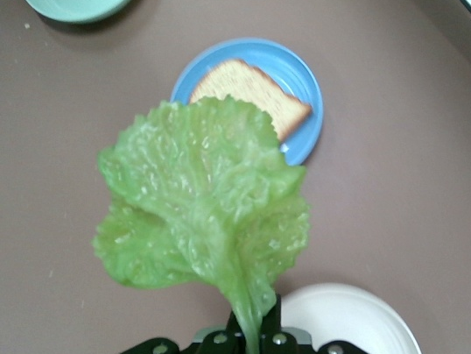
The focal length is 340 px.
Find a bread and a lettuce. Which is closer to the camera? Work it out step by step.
Bread: pixel (238, 80), depth ≈ 42.6 cm
Lettuce: pixel (208, 208), depth ≈ 14.3 cm
Depths: 14.3 < 42.6
Closer: lettuce
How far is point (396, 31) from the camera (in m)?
0.46
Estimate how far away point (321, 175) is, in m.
0.44
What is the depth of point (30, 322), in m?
0.45
